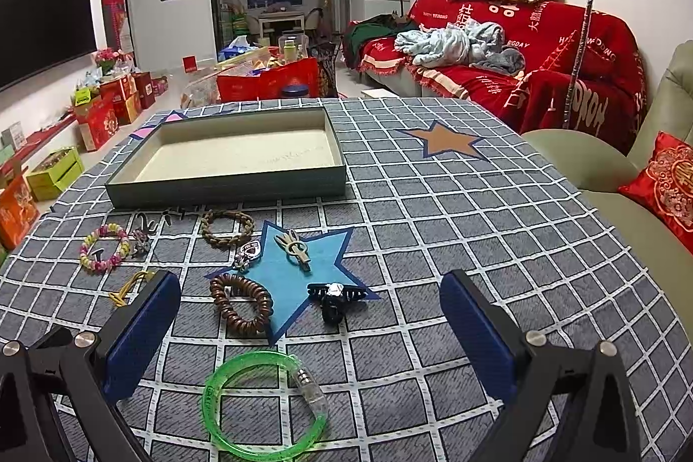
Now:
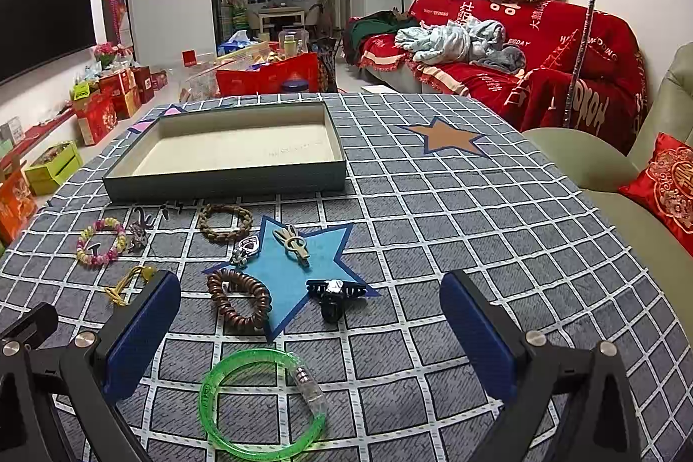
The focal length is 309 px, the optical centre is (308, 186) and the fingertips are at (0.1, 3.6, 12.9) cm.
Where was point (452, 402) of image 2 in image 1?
[451, 403]
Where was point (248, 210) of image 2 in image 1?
[250, 215]
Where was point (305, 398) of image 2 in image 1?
[306, 399]
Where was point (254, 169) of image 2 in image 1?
[255, 175]
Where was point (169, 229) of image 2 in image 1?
[172, 234]
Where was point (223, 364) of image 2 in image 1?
[225, 367]
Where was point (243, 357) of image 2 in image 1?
[245, 360]
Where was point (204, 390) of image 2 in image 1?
[207, 393]
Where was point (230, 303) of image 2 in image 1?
[233, 307]
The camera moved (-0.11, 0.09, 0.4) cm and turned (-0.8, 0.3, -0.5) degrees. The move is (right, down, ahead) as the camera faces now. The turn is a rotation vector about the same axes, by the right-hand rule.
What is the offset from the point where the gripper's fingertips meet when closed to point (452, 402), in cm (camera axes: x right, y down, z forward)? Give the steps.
Same point in image 1: (451, 403)
Lens distortion: too large to triangulate
Depth by eye: about 13.8 cm
Right of the camera: about 8.7 cm
Down from the camera: about 13.2 cm
Offset = (right, down, depth) - fingertips = (8.7, 13.2, 13.8) - (0.1, 3.6, 12.9) = (8.6, 9.6, 0.9) cm
Would the fingertips close on that exact spot? no
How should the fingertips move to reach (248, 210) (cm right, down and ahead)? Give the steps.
Same point in image 1: (250, 215)
Lens distortion: small
Without the rotation = (250, 215) rotated by (0.8, -0.3, 0.5) degrees = (248, 210)
Disparity in x = 248 - 248 = 0 px, too small to triangulate
Depth by eye: about 31.2 cm
Right of the camera = (x - centre x) * depth / focal length = (248 - 308) * 31.2 / 309 = -6.1 cm
Down from the camera = (y - centre y) * depth / focal length = (210 - 186) * 31.2 / 309 = 2.4 cm
Offset = (right, down, depth) - fingertips = (-6.1, 2.4, 31.2) - (0.1, 3.6, 12.9) = (-6.2, -1.2, 18.3) cm
Would the fingertips close on that exact spot? no
